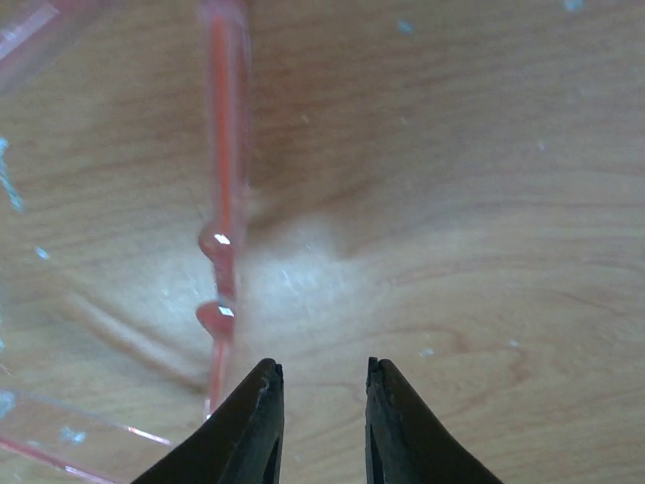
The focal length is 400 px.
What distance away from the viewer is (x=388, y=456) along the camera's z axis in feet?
0.237

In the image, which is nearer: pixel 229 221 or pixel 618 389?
pixel 229 221

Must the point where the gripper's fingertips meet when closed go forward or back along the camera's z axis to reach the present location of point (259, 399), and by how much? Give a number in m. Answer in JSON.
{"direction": "back", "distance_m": 0.025}

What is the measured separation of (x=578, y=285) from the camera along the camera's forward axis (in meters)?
0.132

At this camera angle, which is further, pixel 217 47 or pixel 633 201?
pixel 633 201

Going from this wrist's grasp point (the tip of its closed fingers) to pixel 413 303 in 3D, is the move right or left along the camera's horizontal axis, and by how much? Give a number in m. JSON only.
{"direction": "right", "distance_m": 0.029}

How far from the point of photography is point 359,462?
0.163 m

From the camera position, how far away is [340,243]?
121 mm

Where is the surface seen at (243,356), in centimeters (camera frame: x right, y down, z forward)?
(-2.7, 4.0, 13.7)

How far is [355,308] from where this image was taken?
13.1 cm

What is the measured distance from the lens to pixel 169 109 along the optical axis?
103 mm

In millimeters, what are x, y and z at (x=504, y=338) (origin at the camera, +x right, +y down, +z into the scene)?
(65, 35, 140)

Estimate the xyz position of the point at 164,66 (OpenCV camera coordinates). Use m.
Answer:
(-0.040, -0.044, 0.099)

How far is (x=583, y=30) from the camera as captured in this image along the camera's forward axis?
10.0 cm

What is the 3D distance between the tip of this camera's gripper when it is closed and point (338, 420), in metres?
0.068

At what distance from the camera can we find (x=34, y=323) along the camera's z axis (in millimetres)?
127

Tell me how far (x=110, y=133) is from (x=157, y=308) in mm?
55

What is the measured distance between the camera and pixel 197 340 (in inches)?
5.25

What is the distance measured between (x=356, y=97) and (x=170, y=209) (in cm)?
6.1

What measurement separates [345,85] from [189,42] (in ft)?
0.131

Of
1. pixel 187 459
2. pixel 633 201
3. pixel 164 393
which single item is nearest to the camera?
pixel 187 459

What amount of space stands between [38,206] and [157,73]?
53 millimetres

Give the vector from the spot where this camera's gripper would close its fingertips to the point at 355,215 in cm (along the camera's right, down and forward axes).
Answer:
(0.8, -4.0, 2.2)

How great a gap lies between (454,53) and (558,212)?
0.059m

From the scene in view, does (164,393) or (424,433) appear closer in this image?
(424,433)

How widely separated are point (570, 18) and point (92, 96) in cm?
12.4

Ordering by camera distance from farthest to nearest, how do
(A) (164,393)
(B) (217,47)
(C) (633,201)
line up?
(A) (164,393)
(C) (633,201)
(B) (217,47)
